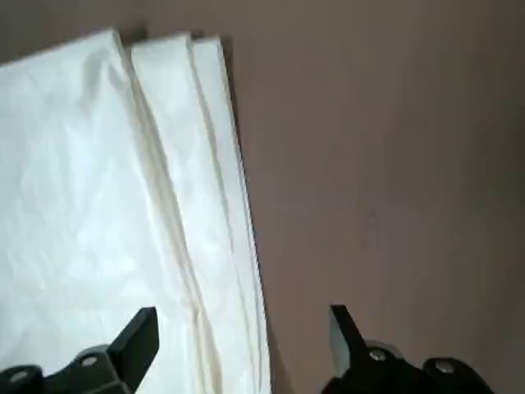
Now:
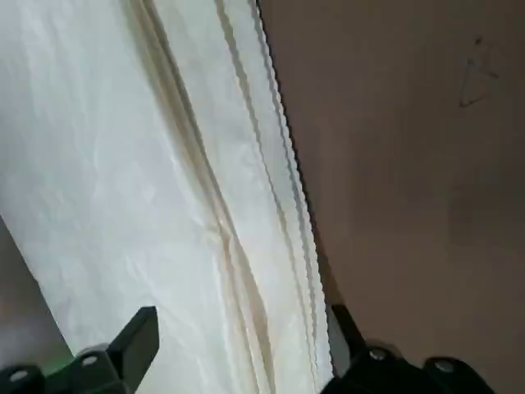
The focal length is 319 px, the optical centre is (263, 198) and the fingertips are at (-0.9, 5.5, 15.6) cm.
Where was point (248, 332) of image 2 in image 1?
[206, 386]
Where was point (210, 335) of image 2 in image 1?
[171, 387]
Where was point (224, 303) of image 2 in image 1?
[188, 362]
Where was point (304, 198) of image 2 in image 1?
[261, 286]
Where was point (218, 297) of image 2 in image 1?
[184, 357]
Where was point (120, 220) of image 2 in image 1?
[95, 284]
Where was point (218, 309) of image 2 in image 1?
[182, 367]
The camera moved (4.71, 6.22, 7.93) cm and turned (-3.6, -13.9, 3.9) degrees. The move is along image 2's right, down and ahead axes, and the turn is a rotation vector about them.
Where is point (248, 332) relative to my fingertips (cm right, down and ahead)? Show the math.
Match in image 1: (206, 386)
Lens distortion: small
Without the rotation = (206, 386) rotated by (3.6, 13.9, -3.9) degrees = (296, 359)
Disparity in x = 296 − 248 = 48 px
Pixels from centre = 296 − 263 = 33 px
Depth = (focal length × move right − pixels from centre × move ahead) ÷ disparity = (319 × 4.71 − 33 × 7.93) ÷ 48 = (1502.49 − 261.69) ÷ 48 = 1240.8 ÷ 48 = 25.8 cm
Right of the camera ≈ -1.3 cm
Down from the camera ≈ 11.0 cm
From the fingertips = (right, down, depth) − fingertips = (-1.3, 11.0, 25.8) − (-0.9, 5.5, 15.6) = (-0.4, 5.5, 10.2) cm
Between the fingers? no
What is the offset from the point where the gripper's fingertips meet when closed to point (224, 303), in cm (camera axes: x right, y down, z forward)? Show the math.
Match in image 1: (188, 362)
Lens distortion: small
Without the rotation = (188, 362) rotated by (3.6, 13.9, -3.9) degrees = (278, 336)
Disparity in x = 278 − 224 = 54 px
Pixels from centre = 278 − 263 = 15 px
Depth = (focal length × move right − pixels from centre × move ahead) ÷ disparity = (319 × 4.71 − 15 × 7.93) ÷ 54 = (1502.49 − 118.95) ÷ 54 = 1383.54 ÷ 54 = 25.6 cm
Right of the camera = (x − centre x) × depth ÷ focal length = (224 − 263) × 25.6 ÷ 319 = -3.1 cm
Down from the camera = (y − centre y) × depth ÷ focal length = (303 − 198) × 25.6 ÷ 319 = 8.4 cm
From the fingertips = (right, down, depth) − fingertips = (-3.1, 8.4, 25.6) − (-0.9, 5.5, 15.6) = (-2.2, 2.9, 10.0) cm
Between the fingers? no
